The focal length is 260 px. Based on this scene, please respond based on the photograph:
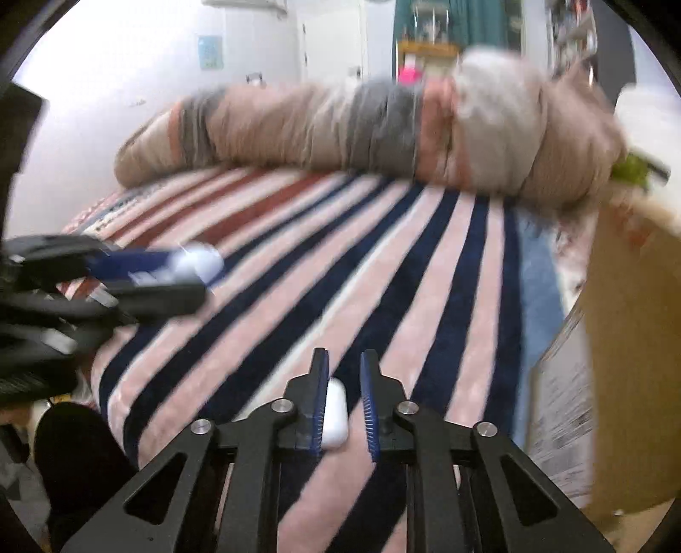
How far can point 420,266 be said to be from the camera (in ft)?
1.01

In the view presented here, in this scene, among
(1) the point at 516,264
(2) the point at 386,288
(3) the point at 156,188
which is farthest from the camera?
(3) the point at 156,188

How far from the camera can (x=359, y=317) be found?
0.25 metres

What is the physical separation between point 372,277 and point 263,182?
401mm

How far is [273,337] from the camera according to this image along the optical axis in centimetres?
23.4

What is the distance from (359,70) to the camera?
2219 millimetres

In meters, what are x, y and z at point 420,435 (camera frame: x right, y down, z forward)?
(0.023, 0.041, 0.064)

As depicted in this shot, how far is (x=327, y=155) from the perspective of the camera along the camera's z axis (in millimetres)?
538

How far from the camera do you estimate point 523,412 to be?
163mm

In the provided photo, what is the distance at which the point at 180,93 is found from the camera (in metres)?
1.50

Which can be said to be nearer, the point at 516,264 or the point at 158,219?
the point at 516,264

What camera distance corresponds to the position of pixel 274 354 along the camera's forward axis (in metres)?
0.22

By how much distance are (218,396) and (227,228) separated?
289mm

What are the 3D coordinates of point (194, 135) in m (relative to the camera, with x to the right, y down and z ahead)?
(-0.428, -0.460, 0.587)

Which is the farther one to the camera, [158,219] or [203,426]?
[158,219]

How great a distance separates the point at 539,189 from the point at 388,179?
0.34m

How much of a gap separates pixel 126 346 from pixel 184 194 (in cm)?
45.8

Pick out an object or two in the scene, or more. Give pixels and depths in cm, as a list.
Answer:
- white earbud case [335,414]: 16.9 cm
